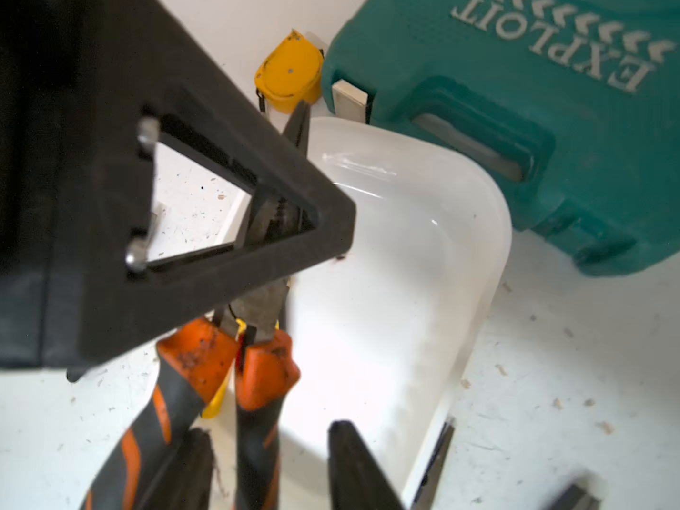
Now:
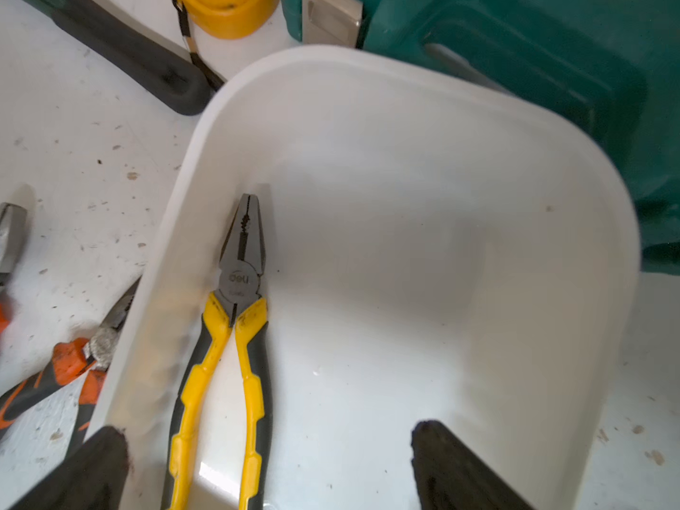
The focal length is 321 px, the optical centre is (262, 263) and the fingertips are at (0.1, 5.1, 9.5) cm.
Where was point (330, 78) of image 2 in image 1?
[343, 139]
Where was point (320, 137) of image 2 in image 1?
[345, 174]
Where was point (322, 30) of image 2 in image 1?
[346, 109]
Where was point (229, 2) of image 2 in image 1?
[290, 92]
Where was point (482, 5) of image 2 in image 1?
[448, 92]
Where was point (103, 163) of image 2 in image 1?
[204, 188]
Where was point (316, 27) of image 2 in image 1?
[343, 107]
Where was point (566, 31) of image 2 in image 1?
[499, 108]
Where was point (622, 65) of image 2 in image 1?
[539, 128]
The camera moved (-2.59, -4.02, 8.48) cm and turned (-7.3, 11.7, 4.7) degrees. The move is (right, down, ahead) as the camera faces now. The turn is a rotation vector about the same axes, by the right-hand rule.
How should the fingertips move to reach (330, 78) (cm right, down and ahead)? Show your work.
In image 1: (343, 139)
Lens distortion: small
Corrected for the turn = (343, 139) rotated by (7.3, -11.7, -4.7) degrees = (266, 90)
Parallax in x = 266 - 330 = -64 px
Pixels from centre = 266 - 262 = 4 px
Depth = (focal length * move right - pixels from centre * move ahead) / parallax = (321 * (-2.59) - 4 * 8.48) / (-64) = (-831.39 - 33.92) / (-64) = -865.31 / (-64) = 13.5 cm
Right of the camera: about 2.8 cm
Down from the camera: about -7.2 cm
From the fingertips = (right, down, depth) - fingertips = (2.8, -7.2, 13.5) - (0.1, 5.1, 9.5) = (2.7, -12.3, 4.0) cm
Between the fingers? no
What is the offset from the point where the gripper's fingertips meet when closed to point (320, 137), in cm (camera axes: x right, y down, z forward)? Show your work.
In image 1: (345, 174)
Lens distortion: small
Corrected for the turn = (345, 174) rotated by (7.3, -11.7, -4.7) degrees = (271, 127)
Parallax in x = 271 - 320 = -49 px
Pixels from centre = 271 - 262 = 9 px
Depth = (focal length * move right - pixels from centre * move ahead) / parallax = (321 * (-2.59) - 9 * 8.48) / (-49) = (-831.39 - 76.32) / (-49) = -907.71 / (-49) = 18.5 cm
Right of the camera: about 3.3 cm
Down from the camera: about -6.8 cm
From the fingertips = (right, down, depth) - fingertips = (3.3, -6.8, 18.5) - (0.1, 5.1, 9.5) = (3.2, -11.9, 9.0) cm
Between the fingers? no
